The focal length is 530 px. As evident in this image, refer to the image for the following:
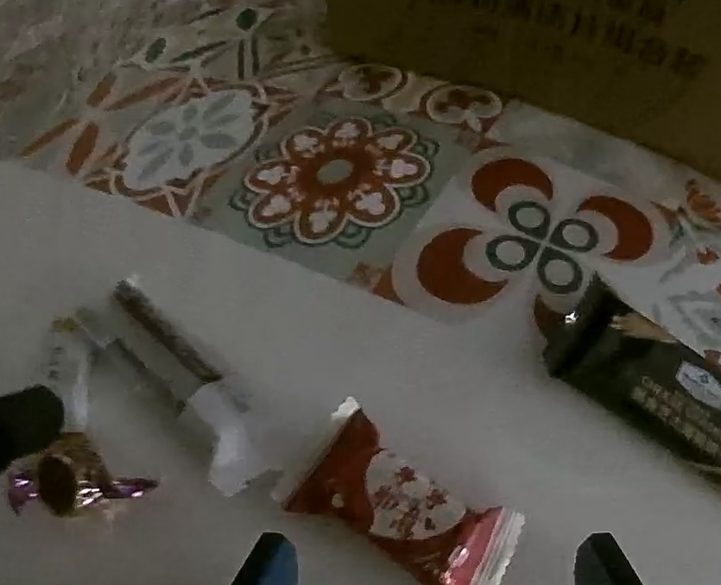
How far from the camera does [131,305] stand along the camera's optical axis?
17.4cm

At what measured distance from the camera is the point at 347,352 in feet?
0.554

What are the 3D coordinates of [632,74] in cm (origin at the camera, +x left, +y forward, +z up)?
(-10.9, 19.2, 9.9)

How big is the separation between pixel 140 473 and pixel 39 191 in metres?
0.186

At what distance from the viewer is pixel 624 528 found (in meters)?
0.125

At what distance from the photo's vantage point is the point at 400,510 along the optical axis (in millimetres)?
119

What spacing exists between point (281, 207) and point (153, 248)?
55 mm

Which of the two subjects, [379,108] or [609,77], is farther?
[379,108]

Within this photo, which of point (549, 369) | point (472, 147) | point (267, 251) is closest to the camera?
point (549, 369)

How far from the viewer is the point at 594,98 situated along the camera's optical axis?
21.4 cm

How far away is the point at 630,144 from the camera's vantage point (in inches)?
8.65

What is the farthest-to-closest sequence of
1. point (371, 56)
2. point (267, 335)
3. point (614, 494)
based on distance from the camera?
point (371, 56), point (267, 335), point (614, 494)

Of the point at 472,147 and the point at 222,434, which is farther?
the point at 472,147

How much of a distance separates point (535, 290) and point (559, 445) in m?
0.056

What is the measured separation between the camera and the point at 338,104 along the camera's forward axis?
0.251m

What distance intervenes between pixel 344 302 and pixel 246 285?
37mm

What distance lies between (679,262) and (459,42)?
0.463 feet

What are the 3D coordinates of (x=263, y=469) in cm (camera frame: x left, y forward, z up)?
(2.7, 13.8, -4.7)

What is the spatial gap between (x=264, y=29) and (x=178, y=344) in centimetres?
24.7

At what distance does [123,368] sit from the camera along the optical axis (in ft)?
0.571

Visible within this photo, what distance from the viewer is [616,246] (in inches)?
7.27

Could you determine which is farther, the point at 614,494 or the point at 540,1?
the point at 540,1

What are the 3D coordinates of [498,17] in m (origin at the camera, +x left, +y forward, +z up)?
(-0.055, 0.209, 0.125)
